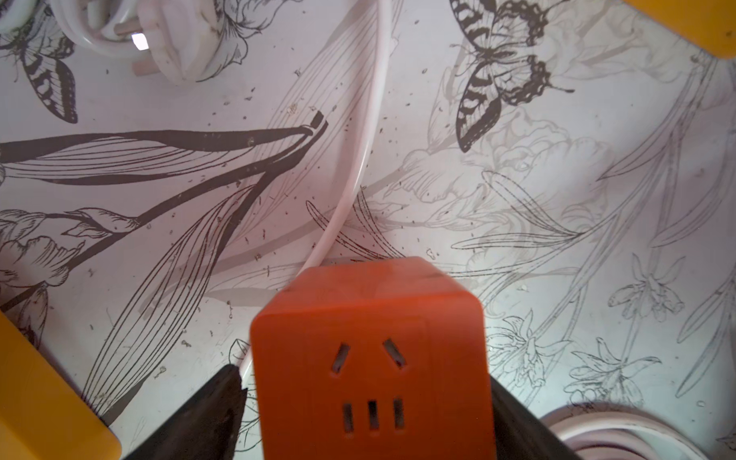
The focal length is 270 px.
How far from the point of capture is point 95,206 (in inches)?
5.68

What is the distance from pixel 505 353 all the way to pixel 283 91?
18.5 centimetres

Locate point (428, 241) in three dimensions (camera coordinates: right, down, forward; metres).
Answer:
(0.033, 0.006, 0.153)

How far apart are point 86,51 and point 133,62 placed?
40 millimetres

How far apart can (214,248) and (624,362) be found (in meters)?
0.241

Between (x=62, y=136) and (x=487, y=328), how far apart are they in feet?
0.849

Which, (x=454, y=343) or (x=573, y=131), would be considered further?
(x=573, y=131)

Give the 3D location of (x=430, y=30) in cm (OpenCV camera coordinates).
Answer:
(3.3, -10.1, 14.7)

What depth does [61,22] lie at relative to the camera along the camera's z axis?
118mm

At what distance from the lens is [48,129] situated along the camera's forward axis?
0.141 m

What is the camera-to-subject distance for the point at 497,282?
0.156 meters

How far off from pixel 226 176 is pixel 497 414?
0.507 feet

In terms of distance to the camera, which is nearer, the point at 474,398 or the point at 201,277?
the point at 474,398

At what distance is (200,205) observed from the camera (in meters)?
0.147

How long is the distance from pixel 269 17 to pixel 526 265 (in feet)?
0.624

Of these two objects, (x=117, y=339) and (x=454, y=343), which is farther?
(x=117, y=339)

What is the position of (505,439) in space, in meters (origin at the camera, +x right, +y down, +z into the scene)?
(0.037, 0.054, 0.076)

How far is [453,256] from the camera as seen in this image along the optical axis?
0.505ft

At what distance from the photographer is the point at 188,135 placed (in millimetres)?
144

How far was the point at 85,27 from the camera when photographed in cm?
12.0

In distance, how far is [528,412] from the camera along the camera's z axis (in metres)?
0.074
